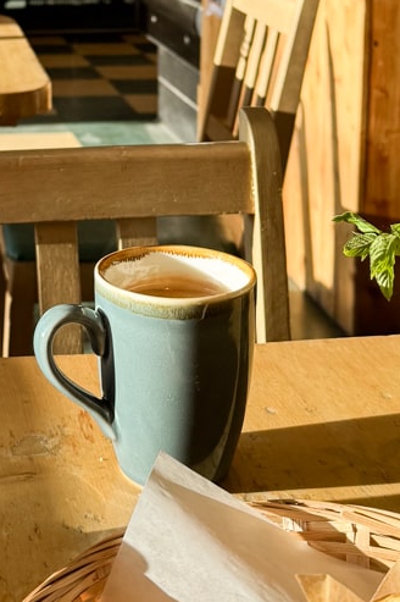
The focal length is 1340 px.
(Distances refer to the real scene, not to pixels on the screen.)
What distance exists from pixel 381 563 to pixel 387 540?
1 centimetres

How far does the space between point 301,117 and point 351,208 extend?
0.60 m

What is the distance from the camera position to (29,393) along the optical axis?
104cm

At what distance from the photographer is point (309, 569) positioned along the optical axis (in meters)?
0.71

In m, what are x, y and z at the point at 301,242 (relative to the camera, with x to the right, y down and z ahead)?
(0.29, -0.17, 3.82)

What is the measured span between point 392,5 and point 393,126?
0.28 meters

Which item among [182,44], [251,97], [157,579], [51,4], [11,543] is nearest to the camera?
[157,579]

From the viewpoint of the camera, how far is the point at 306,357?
1145 millimetres

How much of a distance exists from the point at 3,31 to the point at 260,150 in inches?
79.7

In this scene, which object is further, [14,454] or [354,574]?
[14,454]

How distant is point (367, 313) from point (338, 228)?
0.82ft

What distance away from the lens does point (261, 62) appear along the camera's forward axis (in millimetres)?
2399

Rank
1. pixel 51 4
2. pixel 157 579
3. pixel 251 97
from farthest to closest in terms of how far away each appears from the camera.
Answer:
pixel 51 4 → pixel 251 97 → pixel 157 579

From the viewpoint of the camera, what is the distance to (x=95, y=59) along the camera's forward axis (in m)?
7.86

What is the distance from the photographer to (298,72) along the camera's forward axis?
2.11 metres

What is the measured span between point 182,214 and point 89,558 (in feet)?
2.16

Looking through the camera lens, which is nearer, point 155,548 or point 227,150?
point 155,548

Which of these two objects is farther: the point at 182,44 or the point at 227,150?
the point at 182,44

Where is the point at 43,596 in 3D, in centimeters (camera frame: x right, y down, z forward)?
(-8, 15, 68)

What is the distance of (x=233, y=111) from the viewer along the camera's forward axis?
274 cm

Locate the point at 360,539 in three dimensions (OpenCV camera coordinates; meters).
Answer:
(0.09, 0.13, 0.74)

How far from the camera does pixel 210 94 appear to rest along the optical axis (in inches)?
106

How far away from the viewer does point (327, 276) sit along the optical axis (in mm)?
3605
